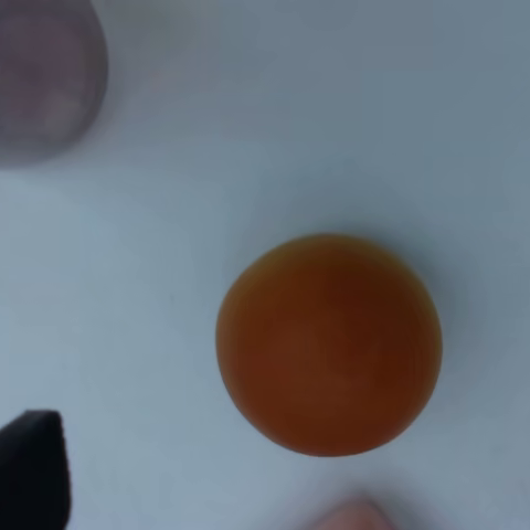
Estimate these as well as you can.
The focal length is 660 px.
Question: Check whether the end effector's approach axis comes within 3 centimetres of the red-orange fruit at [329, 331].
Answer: yes

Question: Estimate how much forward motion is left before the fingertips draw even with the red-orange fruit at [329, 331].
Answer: approx. 7.2 centimetres

